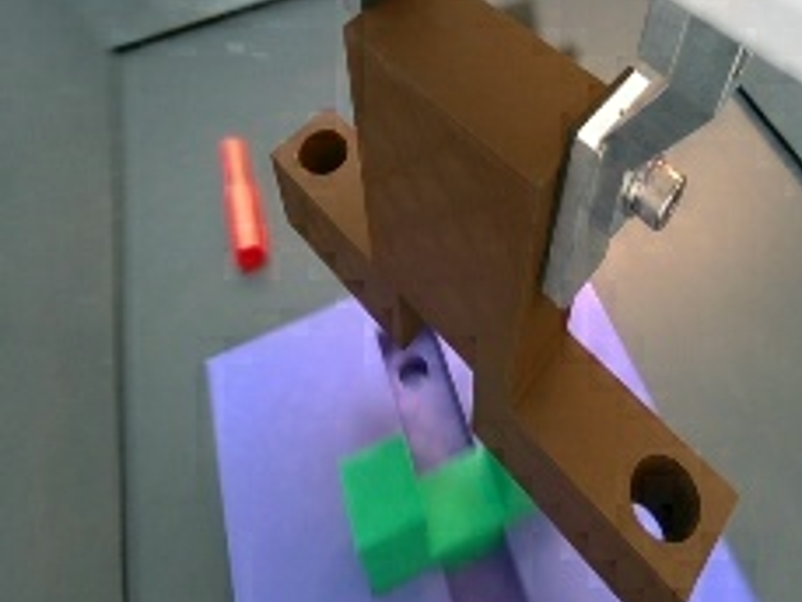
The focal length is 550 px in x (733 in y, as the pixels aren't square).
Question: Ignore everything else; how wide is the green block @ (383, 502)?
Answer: Maybe 2.8cm.

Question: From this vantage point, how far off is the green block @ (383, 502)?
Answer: 22.8cm from the camera.

